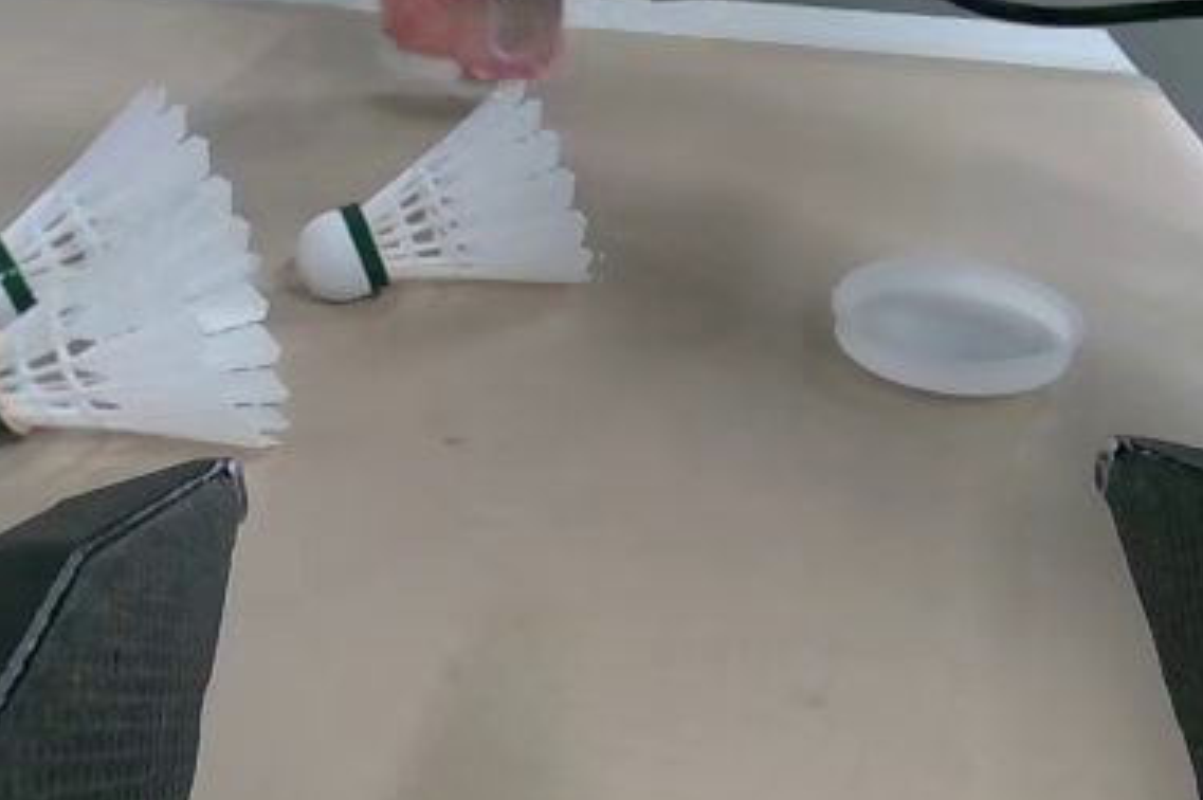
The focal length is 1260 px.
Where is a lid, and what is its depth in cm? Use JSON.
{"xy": [934, 322], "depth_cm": 35.4}
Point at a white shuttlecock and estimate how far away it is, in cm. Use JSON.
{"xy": [484, 207], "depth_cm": 36.3}
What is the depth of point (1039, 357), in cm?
33.5
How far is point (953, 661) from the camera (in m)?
0.242
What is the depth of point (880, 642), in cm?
24.6
